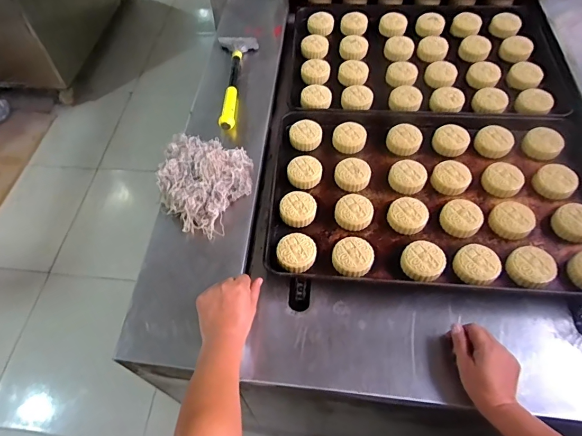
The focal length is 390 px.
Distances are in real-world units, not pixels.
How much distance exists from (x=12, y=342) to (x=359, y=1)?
168.5 centimetres

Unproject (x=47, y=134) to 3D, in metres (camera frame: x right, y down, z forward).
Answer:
(-1.355, -0.463, 2.100)

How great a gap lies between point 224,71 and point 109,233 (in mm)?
1156

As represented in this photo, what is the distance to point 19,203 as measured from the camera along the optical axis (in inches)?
71.71

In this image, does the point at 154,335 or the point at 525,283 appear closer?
the point at 154,335

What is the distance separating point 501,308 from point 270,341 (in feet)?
1.273

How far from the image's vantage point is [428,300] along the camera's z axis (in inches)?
26.54

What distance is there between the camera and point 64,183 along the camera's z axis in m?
1.893

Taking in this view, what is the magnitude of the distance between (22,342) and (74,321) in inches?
8.91

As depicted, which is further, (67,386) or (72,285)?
(72,285)

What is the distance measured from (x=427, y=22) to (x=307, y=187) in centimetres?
58.7

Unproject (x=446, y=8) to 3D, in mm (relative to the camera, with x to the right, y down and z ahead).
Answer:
(405, -550, 1082)

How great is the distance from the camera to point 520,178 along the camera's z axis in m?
0.769

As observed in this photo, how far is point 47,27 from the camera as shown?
190.9 centimetres

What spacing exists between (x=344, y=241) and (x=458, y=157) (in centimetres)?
33.3

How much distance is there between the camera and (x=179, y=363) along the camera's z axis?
0.572 meters

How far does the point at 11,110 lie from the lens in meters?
2.217

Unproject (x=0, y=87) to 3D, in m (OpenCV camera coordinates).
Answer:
(-1.673, -0.751, 2.164)

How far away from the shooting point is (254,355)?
62.7 centimetres

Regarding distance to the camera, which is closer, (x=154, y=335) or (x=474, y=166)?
(x=154, y=335)

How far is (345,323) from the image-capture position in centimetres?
64.7

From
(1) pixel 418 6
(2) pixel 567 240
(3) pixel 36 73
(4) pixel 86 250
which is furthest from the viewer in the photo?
(3) pixel 36 73

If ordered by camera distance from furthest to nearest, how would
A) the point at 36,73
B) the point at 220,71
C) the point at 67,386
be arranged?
the point at 36,73 > the point at 67,386 > the point at 220,71
